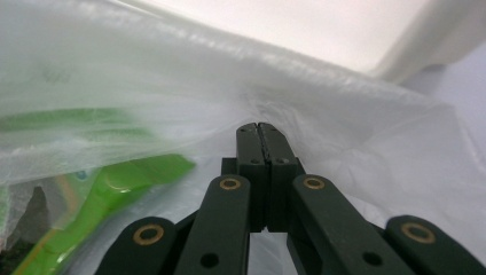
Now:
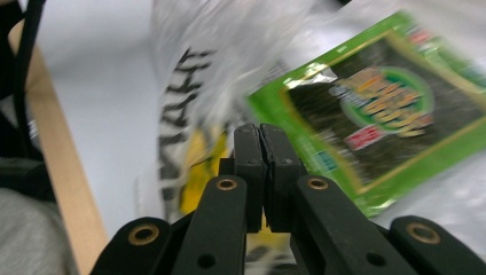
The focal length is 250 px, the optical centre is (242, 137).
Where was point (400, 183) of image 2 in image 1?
out of view
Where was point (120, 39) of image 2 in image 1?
out of view
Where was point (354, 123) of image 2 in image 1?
out of view
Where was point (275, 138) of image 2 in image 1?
on the gripper
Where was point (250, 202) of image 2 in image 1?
on the gripper
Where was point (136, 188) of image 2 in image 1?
out of view
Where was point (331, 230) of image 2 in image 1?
on the gripper
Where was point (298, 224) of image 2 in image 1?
on the gripper
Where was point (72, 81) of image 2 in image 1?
out of view
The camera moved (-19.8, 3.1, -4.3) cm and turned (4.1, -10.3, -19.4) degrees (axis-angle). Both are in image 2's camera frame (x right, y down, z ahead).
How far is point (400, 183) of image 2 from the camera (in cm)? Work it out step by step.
In image 1: out of view, so can't triangulate
Estimated depth ≈ 13.4 cm
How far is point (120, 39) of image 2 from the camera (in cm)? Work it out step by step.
In image 1: out of view, so can't triangulate
Estimated depth ≈ 27.4 cm
